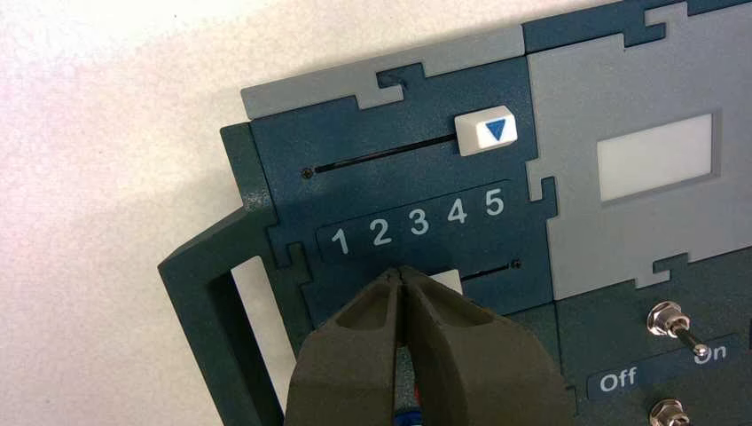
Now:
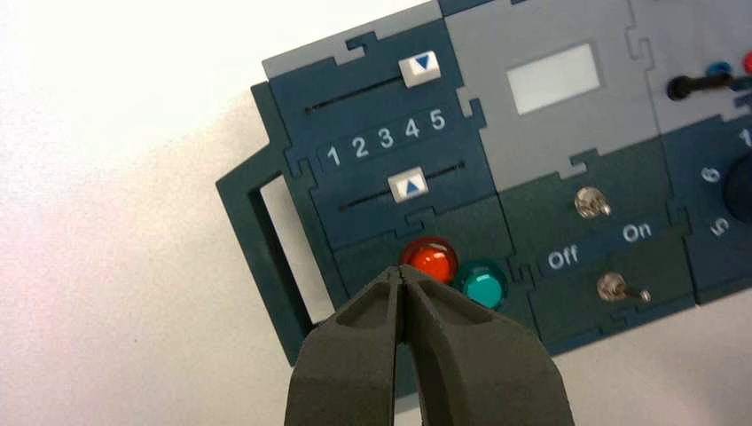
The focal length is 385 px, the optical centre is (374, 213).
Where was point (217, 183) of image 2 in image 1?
[161, 266]
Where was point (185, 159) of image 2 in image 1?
[123, 178]
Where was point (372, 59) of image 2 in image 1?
[414, 104]
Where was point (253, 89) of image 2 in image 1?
[224, 132]
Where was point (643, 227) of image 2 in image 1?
[718, 349]
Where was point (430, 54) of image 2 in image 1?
[507, 116]
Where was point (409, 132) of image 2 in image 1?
[452, 217]
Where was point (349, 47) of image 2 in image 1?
[382, 83]
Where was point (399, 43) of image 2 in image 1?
[457, 85]
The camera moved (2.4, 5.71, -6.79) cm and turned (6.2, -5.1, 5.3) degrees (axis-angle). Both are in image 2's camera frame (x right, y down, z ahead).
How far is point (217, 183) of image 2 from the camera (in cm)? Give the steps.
In image 1: (161, 266)
Lens distortion: small
Without the rotation = (161, 266) rotated by (-6.2, 5.1, -5.3) degrees = (207, 324)
Parallax in y = 324 - 183 = 141 px
Pixels from centre = 324 - 213 = 111 px
Depth = (focal length × move down - pixels from centre × move ahead) / parallax = (385 × 5.71 - 111 × (-6.79)) / 141 = (2198.35 - (-753.69)) / 141 = 2952.04 / 141 = 20.9 cm
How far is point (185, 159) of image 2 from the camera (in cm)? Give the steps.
In image 1: (123, 178)
Lens distortion: small
Without the rotation = (123, 178) rotated by (-6.2, 5.1, -5.3) degrees = (169, 241)
Parallax in y = 241 - 159 = 82 px
Pixels from centre = 241 - 213 = 28 px
Depth = (focal length × move down - pixels from centre × move ahead) / parallax = (385 × 5.71 - 28 × (-6.79)) / 82 = (2198.35 - (-190.12)) / 82 = 2388.47 / 82 = 29.1 cm
